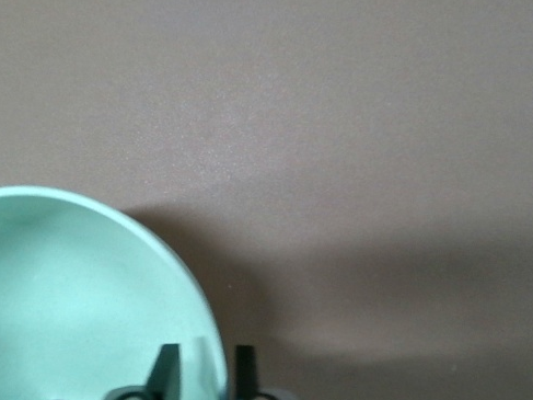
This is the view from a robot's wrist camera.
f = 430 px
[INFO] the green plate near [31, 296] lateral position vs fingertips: Left 8.0 cm
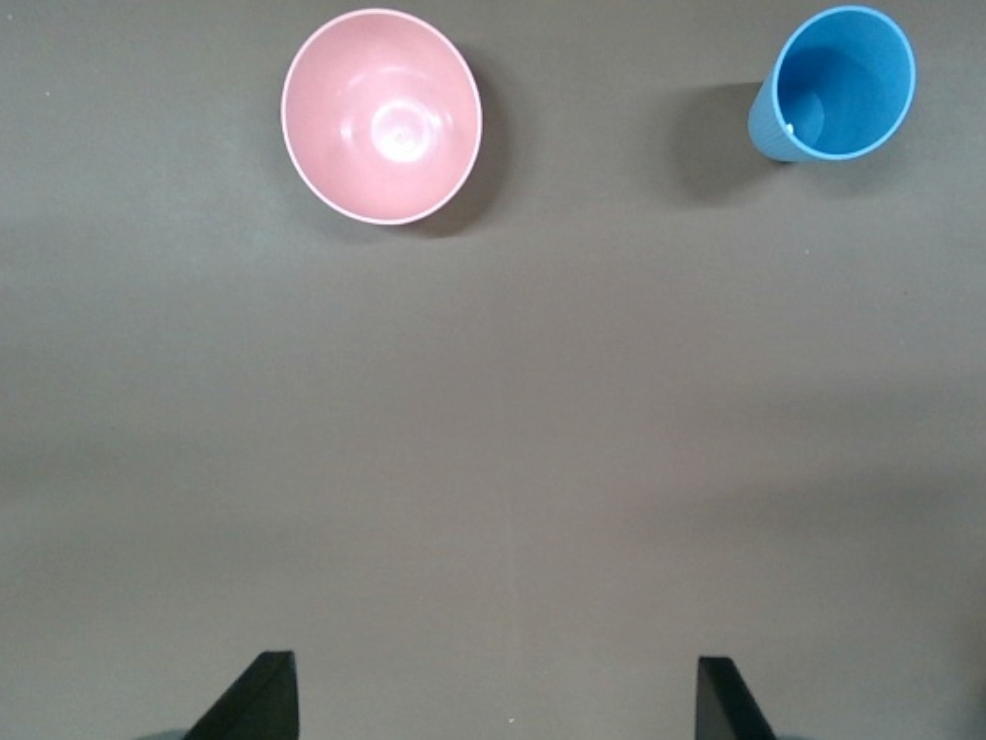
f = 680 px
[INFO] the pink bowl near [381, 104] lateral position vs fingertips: Left 10.6 cm
